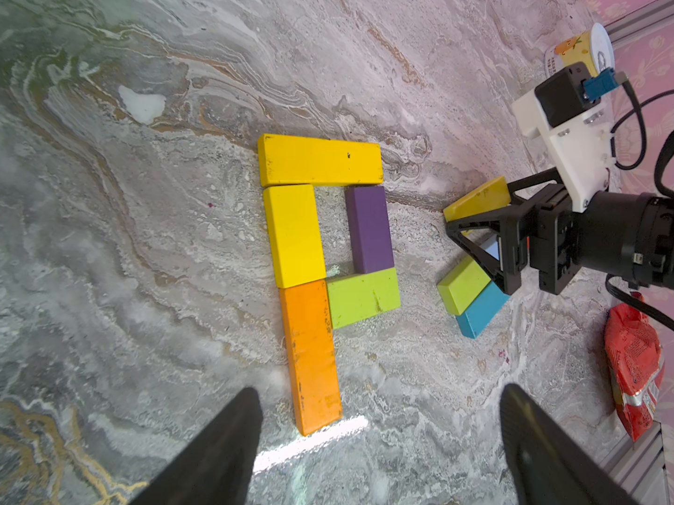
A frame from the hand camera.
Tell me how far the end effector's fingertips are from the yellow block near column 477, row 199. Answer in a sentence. Distance from the claw tips to the yellow block near column 477, row 199 is estimated at 24.9 cm.
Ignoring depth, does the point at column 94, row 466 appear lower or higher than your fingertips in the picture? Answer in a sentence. The point at column 94, row 466 is lower in the picture.
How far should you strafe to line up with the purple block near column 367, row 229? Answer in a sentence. Lining my fingers up with the purple block near column 367, row 229 takes a sideways move of 1.0 cm to the left.
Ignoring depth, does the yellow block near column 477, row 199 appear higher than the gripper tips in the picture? Yes.
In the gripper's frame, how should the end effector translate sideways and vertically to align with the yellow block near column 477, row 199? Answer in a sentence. To center the yellow block near column 477, row 199 on the tool axis, the gripper moves 9.7 cm to the right and 3.4 cm down.
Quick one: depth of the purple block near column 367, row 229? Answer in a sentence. The scene depth at the purple block near column 367, row 229 is 23.6 cm.
